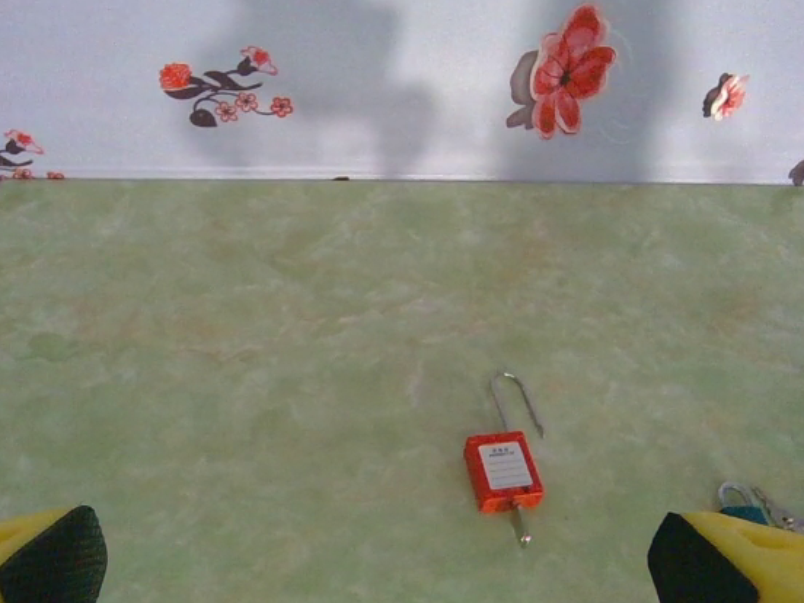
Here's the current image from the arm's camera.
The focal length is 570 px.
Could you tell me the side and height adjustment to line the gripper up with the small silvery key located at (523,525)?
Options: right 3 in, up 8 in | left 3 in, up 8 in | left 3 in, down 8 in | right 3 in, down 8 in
right 3 in, down 8 in
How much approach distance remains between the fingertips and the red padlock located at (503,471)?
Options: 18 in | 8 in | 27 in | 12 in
8 in
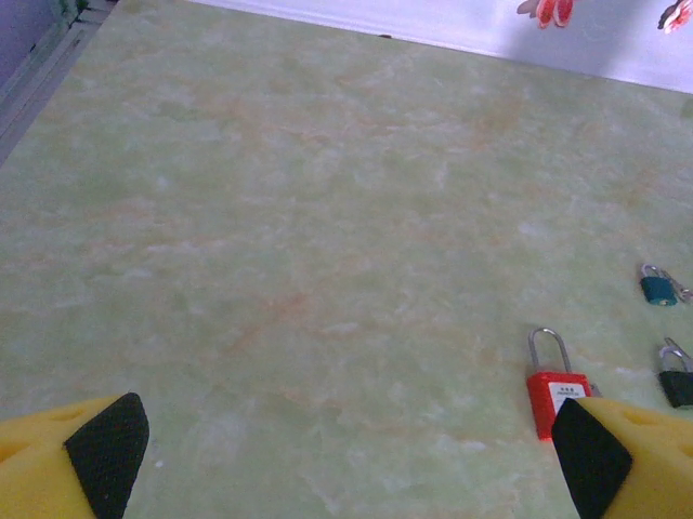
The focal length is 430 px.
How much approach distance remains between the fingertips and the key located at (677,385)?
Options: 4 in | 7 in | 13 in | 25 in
7 in
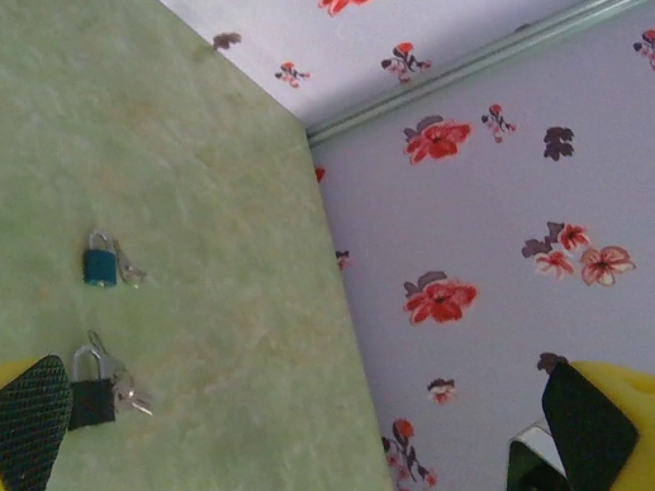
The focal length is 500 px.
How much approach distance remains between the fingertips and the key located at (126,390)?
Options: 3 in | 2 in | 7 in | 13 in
7 in
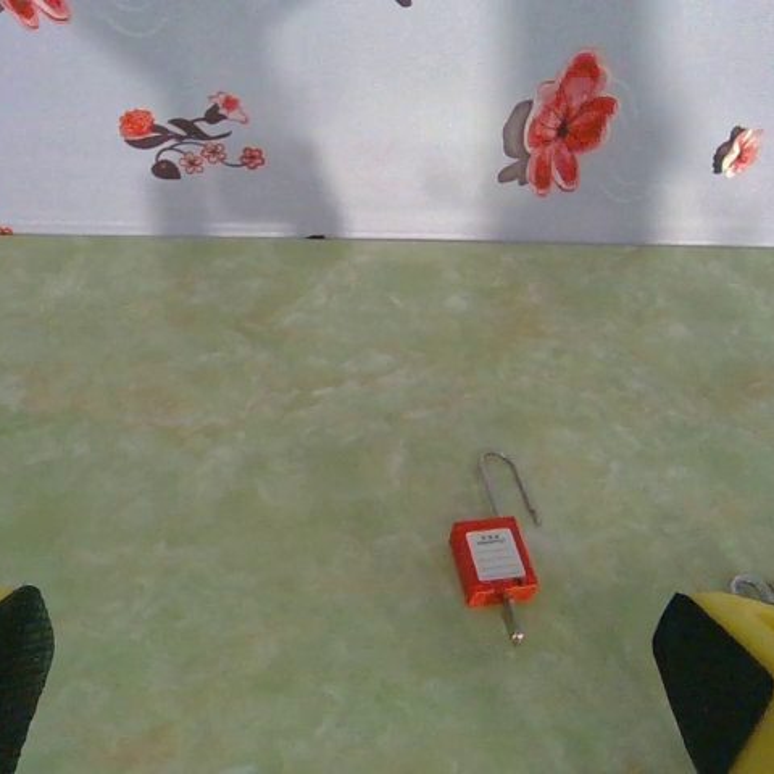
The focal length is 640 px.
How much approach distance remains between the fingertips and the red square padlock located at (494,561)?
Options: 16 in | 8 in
8 in
